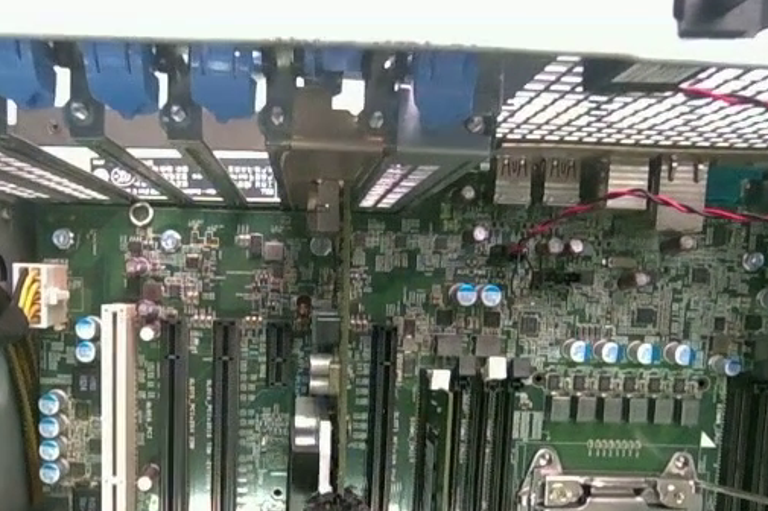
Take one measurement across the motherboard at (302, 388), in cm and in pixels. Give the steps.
True size ~ 31.2 cm
Opposite edges: (41, 372), (722, 414)
Size in pixels = sqrt((722 - 41)**2 + (414 - 372)**2) = 682 px
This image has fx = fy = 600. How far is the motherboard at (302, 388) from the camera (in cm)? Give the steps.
Depth = focal length * true size / size in pixels = 600 * 31.2 / 682 = 27.4 cm
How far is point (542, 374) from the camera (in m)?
0.269
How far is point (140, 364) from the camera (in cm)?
26.8
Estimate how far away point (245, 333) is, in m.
0.269
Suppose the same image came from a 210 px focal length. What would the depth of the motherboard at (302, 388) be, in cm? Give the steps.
Depth = focal length * true size / size in pixels = 210 * 31.2 / 682 = 9.6 cm
